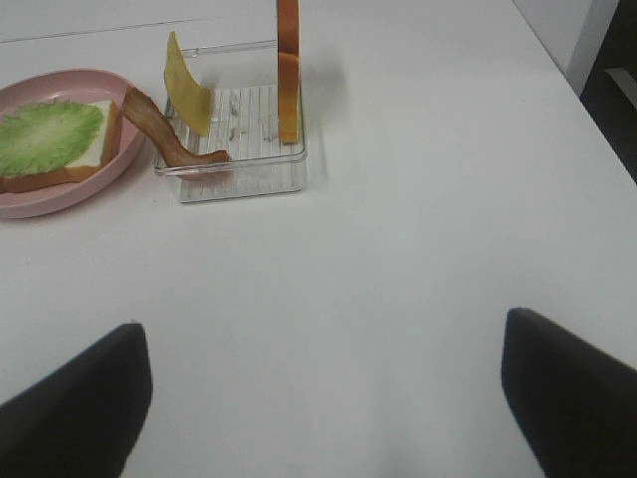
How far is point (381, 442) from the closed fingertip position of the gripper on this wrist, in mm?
229

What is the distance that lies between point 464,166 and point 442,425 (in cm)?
24.0

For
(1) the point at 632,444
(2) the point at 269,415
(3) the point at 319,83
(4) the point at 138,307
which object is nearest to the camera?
(1) the point at 632,444

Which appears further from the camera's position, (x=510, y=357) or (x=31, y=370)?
(x=31, y=370)

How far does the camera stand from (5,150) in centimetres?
49.1

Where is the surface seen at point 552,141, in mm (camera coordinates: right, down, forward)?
(224, -75, 479)

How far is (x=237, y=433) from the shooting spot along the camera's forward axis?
32.8 cm

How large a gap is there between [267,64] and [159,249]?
0.250 m

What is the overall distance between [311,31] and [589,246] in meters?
0.420

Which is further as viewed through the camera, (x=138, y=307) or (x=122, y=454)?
(x=138, y=307)

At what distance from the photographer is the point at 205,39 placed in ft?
2.121

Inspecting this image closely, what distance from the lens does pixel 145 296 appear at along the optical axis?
1.320ft

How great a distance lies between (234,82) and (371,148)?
0.628ft

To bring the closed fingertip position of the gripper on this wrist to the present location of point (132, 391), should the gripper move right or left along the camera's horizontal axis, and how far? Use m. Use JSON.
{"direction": "left", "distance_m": 0.041}

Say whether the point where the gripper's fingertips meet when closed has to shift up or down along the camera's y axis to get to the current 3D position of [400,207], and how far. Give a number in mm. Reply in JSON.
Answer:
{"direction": "up", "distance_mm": 43}

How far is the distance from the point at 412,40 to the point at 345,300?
1.211ft

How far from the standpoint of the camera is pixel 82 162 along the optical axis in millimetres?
472

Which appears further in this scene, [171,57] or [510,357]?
[171,57]

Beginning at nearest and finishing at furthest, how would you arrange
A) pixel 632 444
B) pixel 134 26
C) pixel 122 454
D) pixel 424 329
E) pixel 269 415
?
pixel 632 444
pixel 122 454
pixel 269 415
pixel 424 329
pixel 134 26

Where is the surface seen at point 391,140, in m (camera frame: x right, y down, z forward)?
(0.073, -0.080, 0.497)

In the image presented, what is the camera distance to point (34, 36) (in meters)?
0.680

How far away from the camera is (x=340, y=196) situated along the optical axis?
0.456 meters

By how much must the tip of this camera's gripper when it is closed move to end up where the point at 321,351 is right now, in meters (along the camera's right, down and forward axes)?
(0.002, 0.063, 0.240)

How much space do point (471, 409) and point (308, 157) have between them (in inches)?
10.67

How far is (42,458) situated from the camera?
76 millimetres

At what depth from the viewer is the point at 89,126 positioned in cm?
50.4

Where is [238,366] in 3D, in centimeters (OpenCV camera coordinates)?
(-5.8, 10.5, 35.8)
